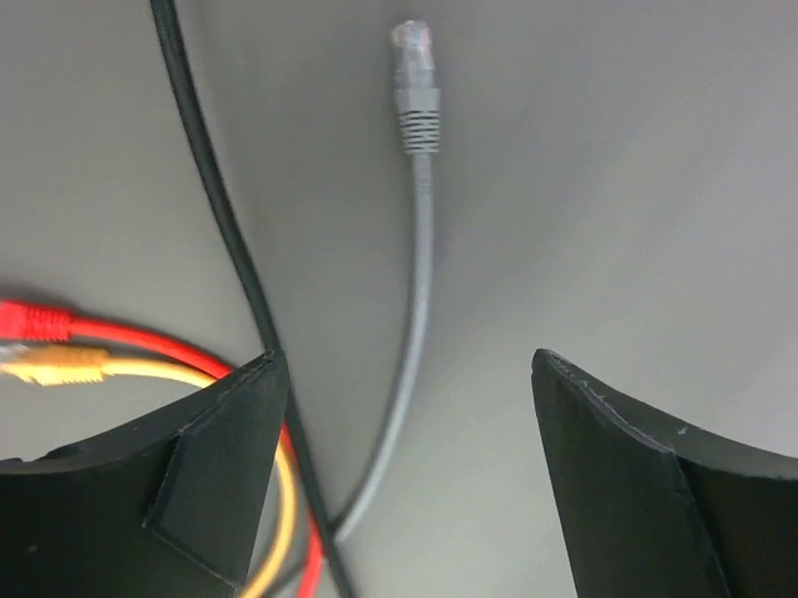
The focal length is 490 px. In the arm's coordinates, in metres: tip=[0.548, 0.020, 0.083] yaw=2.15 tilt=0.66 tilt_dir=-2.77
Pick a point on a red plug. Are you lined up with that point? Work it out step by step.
Red plug: at (23, 320)
Where the gripper would land if lowered vertically: (386, 310)
Error right in the picture ≈ -0.139 m
Error up in the picture ≈ 0.003 m
Picture right, in the arm's axes = (cos(yaw), sin(yaw)) = (cos(2.15), sin(2.15)) = (-0.547, 0.837)
Picture up, in the arm's axes = (-sin(yaw), cos(yaw)) = (-0.837, -0.547)
Move = error right × picture right + error up × picture up = -0.139 × (-0.547, 0.837) + 0.003 × (-0.837, -0.547) = (0.074, -0.118) m
New position = tip + move = (0.548, 0.020) + (0.074, -0.118) = (0.622, -0.098) m
Distance to move = √(0.074² + (-0.118)²) = 0.139 m
Lined up (within 0.02 m)? 0.139 ≥ 0.02, so no
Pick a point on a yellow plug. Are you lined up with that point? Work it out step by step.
Yellow plug: at (48, 366)
Where the gripper would land if lowered vertically: (386, 310)
Error right in the picture ≈ -0.133 m
Error up in the picture ≈ -0.015 m
Picture right, in the arm's axes = (cos(yaw), sin(yaw)) = (cos(2.15), sin(2.15)) = (-0.547, 0.837)
Picture up, in the arm's axes = (-sin(yaw), cos(yaw)) = (-0.837, -0.547)
Move = error right × picture right + error up × picture up = -0.133 × (-0.547, 0.837) + (-0.015) × (-0.837, -0.547) = (0.085, -0.103) m
New position = tip + move = (0.548, 0.020) + (0.085, -0.103) = (0.633, -0.083) m
Distance to move = √(0.085² + (-0.103)²) = 0.134 m
Lined up (within 0.02 m)? 0.134 ≥ 0.02, so no
